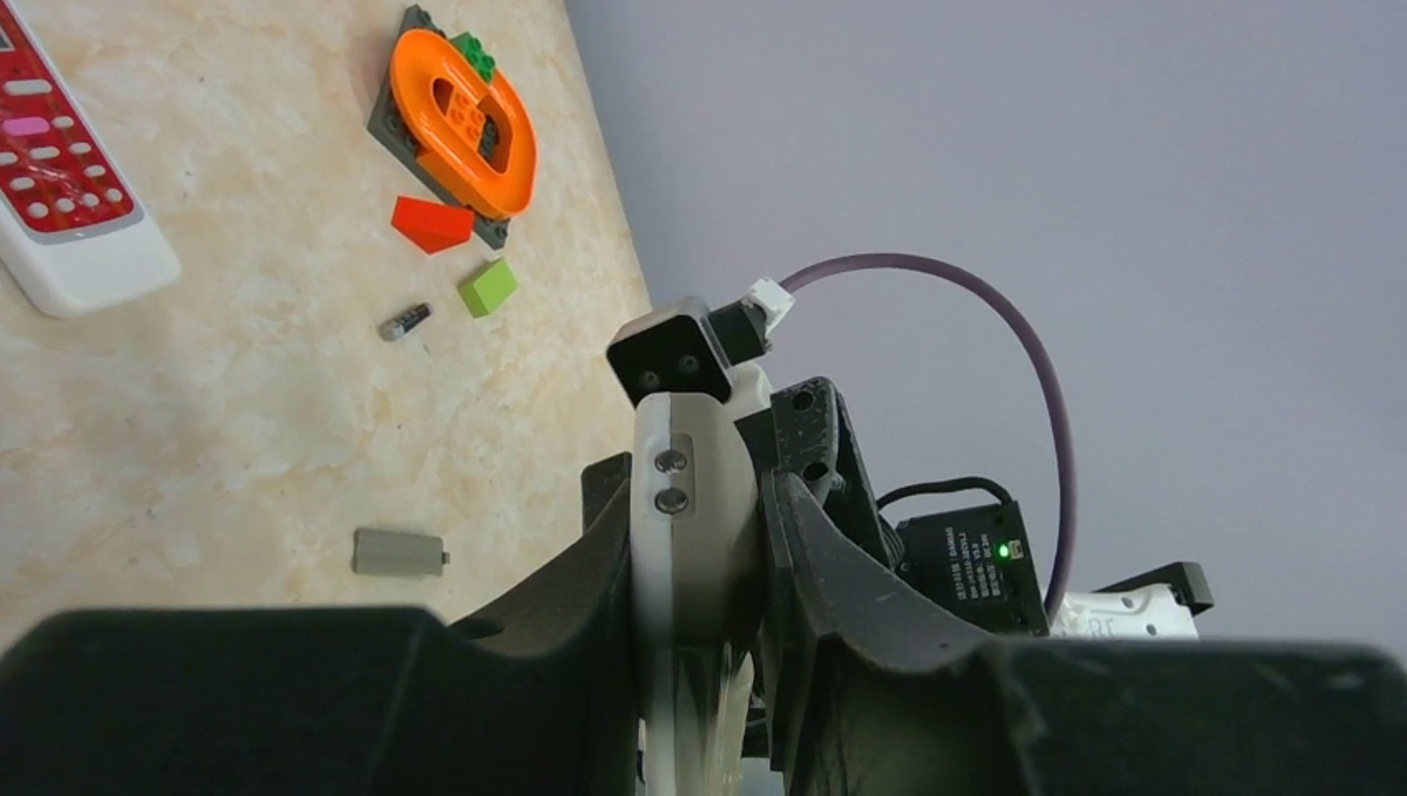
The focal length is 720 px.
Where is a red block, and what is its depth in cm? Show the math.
Pixel: (437, 224)
Opposite edges: (392, 219), (471, 235)
Size in the image = √((471 - 392)² + (235 - 219)²) = 81 px
True size ≈ 5.0 cm
Depth = focal length · true size / size in the image = 720 · 5.0 / 81 = 44.4 cm
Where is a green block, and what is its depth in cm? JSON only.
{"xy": [490, 286], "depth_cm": 51.7}
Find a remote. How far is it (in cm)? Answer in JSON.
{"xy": [85, 249], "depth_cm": 27.5}
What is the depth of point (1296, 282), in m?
0.676
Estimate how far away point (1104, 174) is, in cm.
70.5
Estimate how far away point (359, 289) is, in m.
0.420
